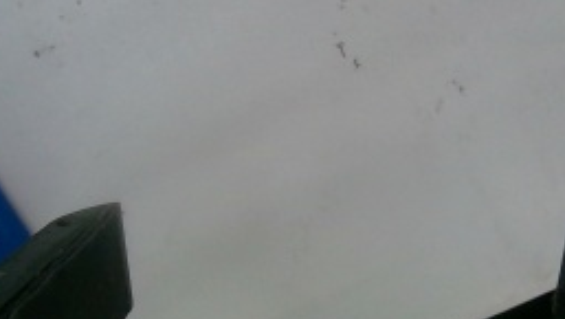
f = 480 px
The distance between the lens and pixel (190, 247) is 24.7 cm.
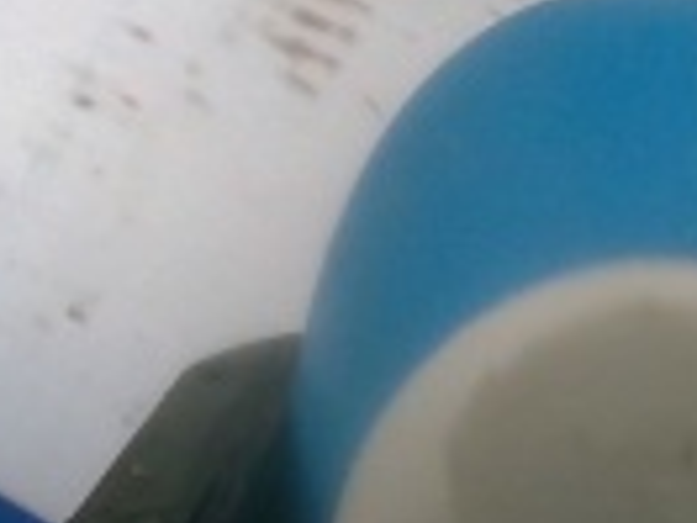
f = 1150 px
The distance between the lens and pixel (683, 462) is 6.1 cm.
